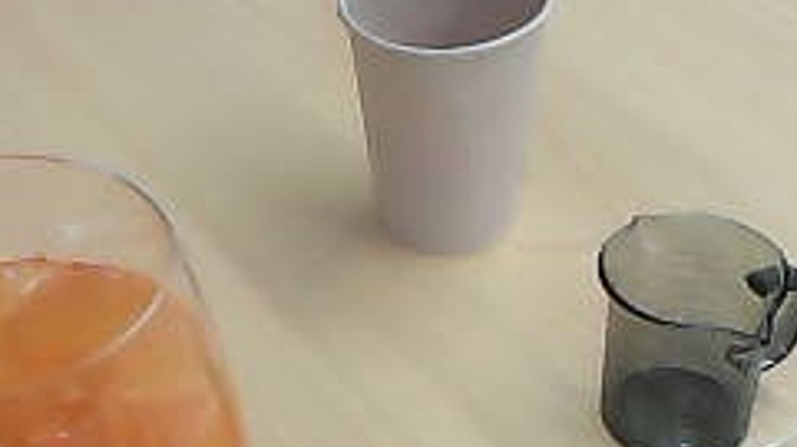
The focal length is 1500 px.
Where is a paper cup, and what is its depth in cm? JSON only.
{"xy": [441, 21], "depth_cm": 55.6}
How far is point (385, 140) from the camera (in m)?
0.536
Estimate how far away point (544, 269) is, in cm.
56.0
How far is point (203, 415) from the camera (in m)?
0.254
